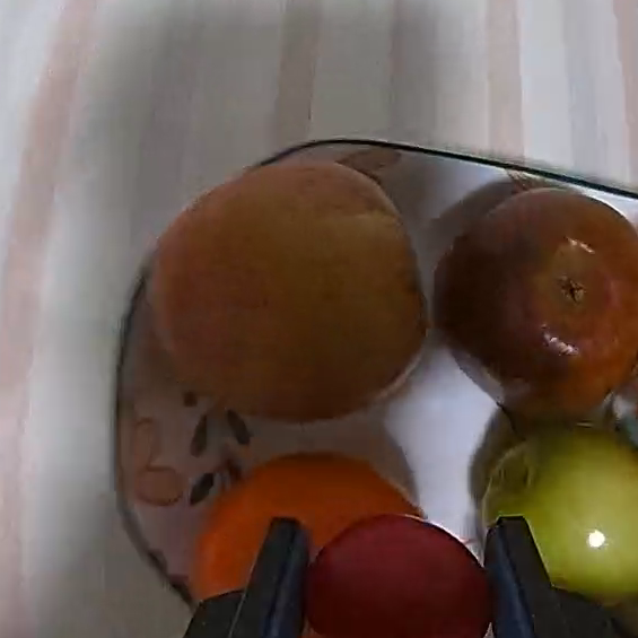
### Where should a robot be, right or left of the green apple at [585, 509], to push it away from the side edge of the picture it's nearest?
right

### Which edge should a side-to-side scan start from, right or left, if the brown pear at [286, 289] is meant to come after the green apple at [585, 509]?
right

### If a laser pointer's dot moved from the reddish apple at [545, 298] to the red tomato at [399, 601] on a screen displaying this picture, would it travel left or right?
left

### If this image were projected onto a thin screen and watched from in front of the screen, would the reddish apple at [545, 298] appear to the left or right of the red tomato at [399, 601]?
right

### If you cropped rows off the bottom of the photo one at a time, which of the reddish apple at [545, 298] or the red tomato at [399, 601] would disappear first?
the red tomato

